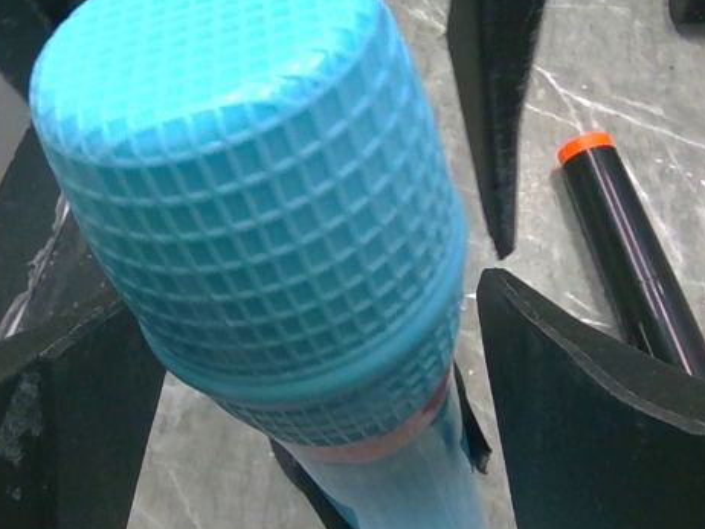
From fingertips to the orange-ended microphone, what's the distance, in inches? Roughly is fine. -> 10
